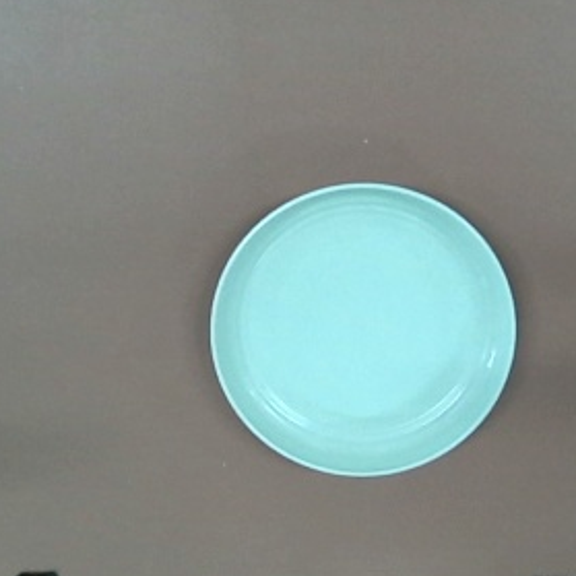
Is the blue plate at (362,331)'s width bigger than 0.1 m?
Yes.
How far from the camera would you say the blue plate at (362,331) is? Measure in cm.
~54.0 cm.
